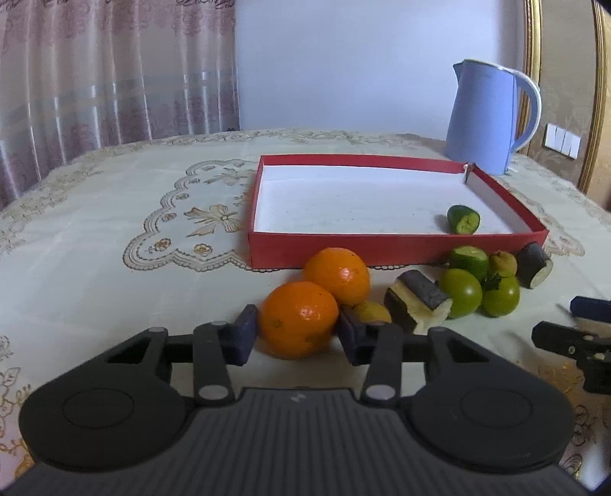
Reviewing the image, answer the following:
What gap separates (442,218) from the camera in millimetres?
295

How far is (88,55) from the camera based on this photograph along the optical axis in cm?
52.2

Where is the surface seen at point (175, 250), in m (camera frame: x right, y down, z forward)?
(-0.109, 0.007, 0.238)

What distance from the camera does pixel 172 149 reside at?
50.8cm

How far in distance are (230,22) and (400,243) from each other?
1.336m

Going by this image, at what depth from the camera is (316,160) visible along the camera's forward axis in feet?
1.175

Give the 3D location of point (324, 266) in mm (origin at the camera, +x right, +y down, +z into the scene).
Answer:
(15, 14, 167)

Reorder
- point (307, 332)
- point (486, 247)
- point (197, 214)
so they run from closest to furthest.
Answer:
point (307, 332)
point (486, 247)
point (197, 214)

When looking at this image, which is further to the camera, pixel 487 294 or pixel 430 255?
pixel 430 255

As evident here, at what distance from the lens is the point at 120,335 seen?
0.155 metres

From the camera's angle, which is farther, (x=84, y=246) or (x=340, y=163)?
(x=340, y=163)

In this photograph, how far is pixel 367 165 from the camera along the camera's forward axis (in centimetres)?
36.5

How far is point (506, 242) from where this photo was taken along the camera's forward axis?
217mm

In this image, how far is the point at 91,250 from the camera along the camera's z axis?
23.1 centimetres

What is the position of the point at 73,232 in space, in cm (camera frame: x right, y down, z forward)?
(-26.4, -1.1, 25.8)

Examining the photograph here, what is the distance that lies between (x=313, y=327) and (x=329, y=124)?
116.8 cm

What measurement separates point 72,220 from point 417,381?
0.399 m

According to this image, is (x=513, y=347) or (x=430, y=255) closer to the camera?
(x=513, y=347)

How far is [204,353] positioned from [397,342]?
6.2cm

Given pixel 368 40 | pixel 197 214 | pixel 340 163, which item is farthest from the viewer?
pixel 368 40

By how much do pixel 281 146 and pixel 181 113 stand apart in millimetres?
758

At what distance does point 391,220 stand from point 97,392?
0.928 feet

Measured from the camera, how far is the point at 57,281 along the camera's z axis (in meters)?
0.190
